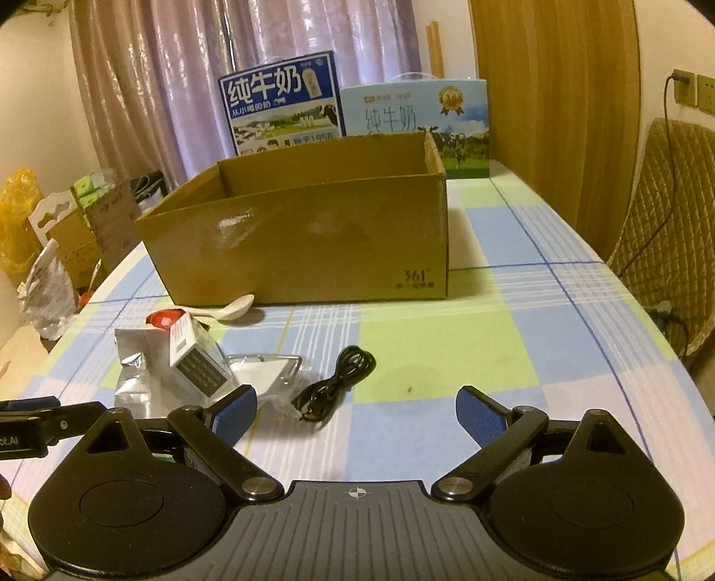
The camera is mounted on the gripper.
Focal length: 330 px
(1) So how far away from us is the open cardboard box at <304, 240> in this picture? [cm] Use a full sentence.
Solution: The estimated depth of the open cardboard box at <304, 240> from the camera is 30.7 centimetres.
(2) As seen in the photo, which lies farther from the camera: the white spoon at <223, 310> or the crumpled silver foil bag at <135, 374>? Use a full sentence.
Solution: Comparing the crumpled silver foil bag at <135, 374> and the white spoon at <223, 310>, the more distant object is the white spoon.
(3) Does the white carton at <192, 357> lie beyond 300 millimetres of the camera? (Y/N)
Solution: N
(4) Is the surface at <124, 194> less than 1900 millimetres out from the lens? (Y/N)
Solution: Y
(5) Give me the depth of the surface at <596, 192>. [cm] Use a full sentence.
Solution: In camera coordinates, the surface at <596, 192> has a depth of 71.3 centimetres.
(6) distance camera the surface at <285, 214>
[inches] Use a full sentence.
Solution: The distance from the camera to the surface at <285, 214> is 11.5 inches.
